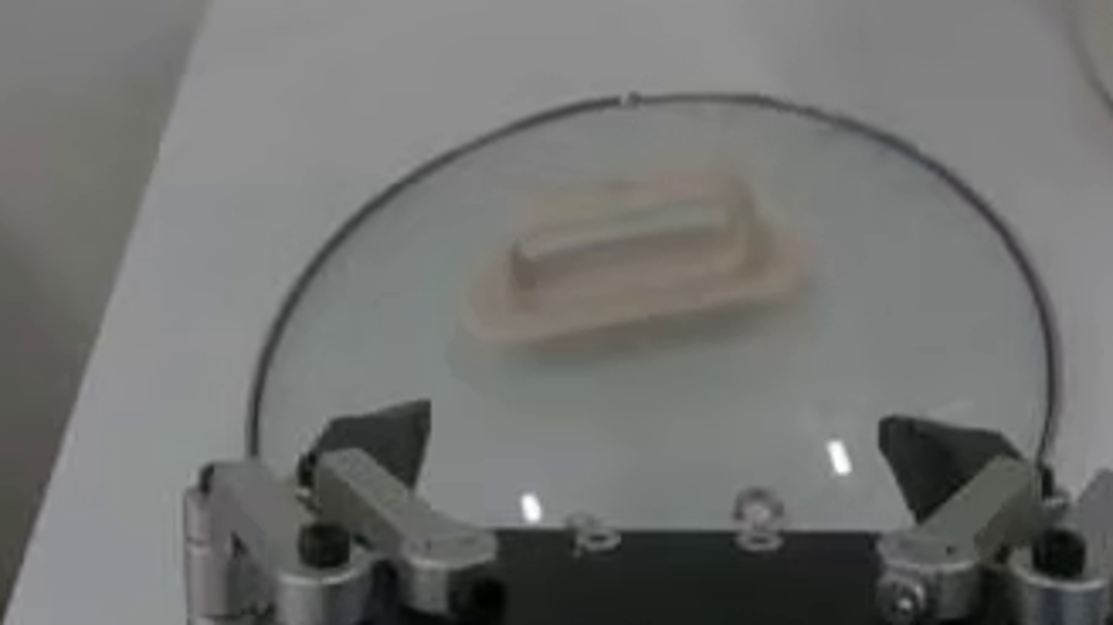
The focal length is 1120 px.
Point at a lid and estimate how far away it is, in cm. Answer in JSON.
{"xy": [673, 283], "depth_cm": 37.4}
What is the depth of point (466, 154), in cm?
49.5
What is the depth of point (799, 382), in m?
0.377
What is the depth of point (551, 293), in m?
0.377
